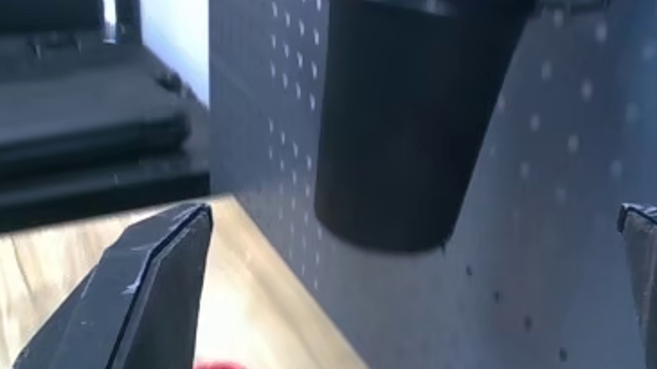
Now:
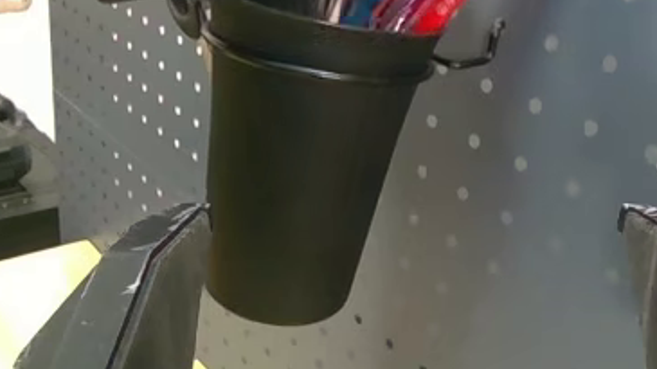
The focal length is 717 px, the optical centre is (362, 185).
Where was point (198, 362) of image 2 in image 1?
[323, 312]
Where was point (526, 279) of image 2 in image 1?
hidden
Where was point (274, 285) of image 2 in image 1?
[377, 214]
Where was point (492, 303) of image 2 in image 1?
[598, 255]
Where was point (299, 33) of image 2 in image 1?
out of view
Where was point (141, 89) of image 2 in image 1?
[283, 51]
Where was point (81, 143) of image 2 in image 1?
[231, 104]
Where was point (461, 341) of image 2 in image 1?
[567, 293]
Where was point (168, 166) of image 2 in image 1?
[304, 124]
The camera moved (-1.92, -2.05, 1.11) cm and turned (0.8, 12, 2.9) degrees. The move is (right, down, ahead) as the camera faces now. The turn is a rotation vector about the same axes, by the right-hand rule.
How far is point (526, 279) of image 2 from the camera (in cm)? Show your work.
In image 1: hidden, so can't triangulate
Depth by eye ≈ 29.4 cm
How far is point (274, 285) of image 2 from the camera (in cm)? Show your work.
In image 1: (377, 214)
Lens distortion: small
Without the rotation = (377, 214) rotated by (-0.8, -12, -2.9) degrees = (227, 228)
Disparity in y = 228 - 285 = -57 px
Pixels from centre = 228 - 185 = 43 px
Depth = (focal length × move down - pixels from centre × move ahead) / disparity = (717 × (-2.05) - 43 × 1.11) / (-57) = (-1469.85 - 47.73) / (-57) = -1517.58 / (-57) = 26.6 cm
